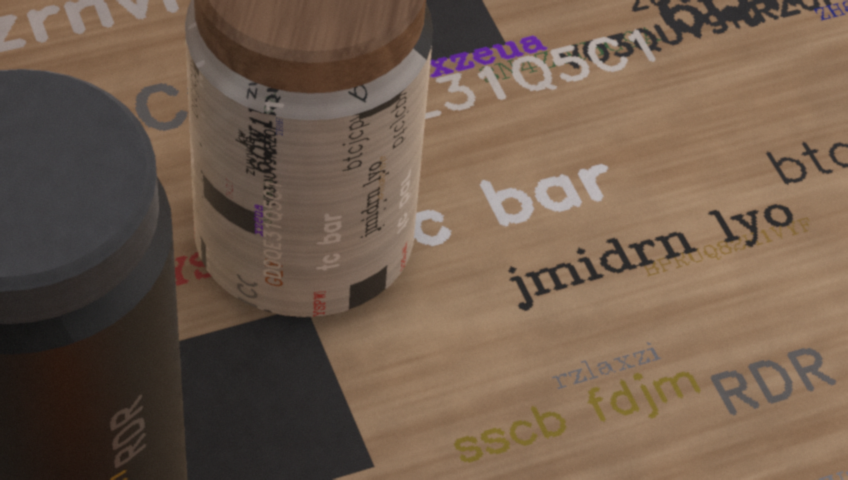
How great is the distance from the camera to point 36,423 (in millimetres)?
432

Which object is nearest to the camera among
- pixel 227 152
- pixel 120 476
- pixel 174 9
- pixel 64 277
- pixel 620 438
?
pixel 64 277

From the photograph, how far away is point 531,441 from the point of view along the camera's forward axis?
55.4 cm

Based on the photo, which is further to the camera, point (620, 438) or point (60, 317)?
point (620, 438)

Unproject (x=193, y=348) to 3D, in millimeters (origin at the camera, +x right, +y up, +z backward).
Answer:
(-64, -30, -566)

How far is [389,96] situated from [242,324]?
9.7 centimetres

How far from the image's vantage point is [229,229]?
0.548m

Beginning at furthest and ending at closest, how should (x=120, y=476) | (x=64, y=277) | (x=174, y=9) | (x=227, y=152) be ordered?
(x=174, y=9)
(x=227, y=152)
(x=120, y=476)
(x=64, y=277)

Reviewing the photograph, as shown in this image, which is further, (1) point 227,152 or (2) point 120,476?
(1) point 227,152

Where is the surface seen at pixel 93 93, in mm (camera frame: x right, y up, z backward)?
(-69, 31, -429)

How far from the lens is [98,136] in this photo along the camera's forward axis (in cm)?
42.1

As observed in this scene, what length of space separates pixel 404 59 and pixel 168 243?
0.106m

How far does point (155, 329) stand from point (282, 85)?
0.087 meters

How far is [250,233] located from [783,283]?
0.159 meters

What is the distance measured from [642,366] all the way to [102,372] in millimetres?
194

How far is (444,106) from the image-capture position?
627 mm

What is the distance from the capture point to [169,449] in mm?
478

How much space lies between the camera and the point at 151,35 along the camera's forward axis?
0.638 meters

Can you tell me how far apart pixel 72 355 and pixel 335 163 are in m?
0.120

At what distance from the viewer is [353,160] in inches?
20.42

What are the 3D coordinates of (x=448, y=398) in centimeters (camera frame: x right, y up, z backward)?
(0.7, -4.4, -56.1)

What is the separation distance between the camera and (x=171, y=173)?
23.79 inches
